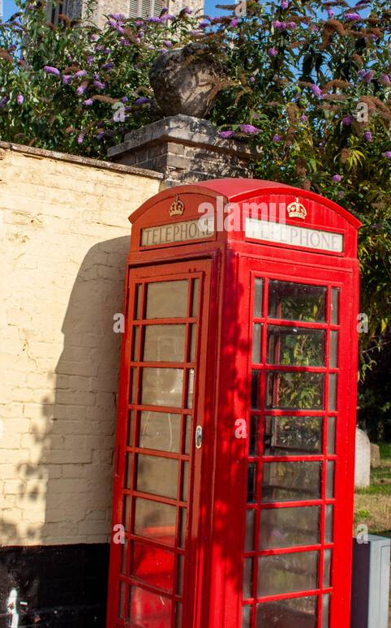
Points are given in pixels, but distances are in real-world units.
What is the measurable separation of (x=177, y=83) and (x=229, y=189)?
1883mm

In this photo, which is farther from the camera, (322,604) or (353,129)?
(353,129)

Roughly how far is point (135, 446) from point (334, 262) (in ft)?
5.37

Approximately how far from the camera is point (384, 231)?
21.0ft

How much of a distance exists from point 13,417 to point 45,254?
1066 millimetres

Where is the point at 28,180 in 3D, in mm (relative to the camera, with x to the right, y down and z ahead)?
(-1091, -877, 5506)

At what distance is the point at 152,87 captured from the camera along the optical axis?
6410 mm

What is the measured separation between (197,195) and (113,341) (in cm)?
149

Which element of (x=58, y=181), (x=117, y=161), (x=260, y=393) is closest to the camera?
(x=260, y=393)

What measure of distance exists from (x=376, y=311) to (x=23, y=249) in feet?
10.7

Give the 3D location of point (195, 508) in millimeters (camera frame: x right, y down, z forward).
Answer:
(1, 1025, 4522)

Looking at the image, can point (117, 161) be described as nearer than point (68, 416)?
No

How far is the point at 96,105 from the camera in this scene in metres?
8.08

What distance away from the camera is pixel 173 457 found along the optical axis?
4776mm

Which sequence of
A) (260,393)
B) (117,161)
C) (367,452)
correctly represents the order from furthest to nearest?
(367,452) → (117,161) → (260,393)

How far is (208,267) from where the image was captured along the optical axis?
4555 millimetres

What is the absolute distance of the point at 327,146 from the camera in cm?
667

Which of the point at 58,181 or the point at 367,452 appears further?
the point at 367,452

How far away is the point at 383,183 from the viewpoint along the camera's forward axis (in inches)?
261

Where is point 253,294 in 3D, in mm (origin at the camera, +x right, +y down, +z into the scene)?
(317, -105, 4563)

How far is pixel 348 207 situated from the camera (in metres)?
6.64

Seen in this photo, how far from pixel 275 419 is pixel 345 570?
41.7 inches

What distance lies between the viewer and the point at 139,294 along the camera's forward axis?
5.24 metres
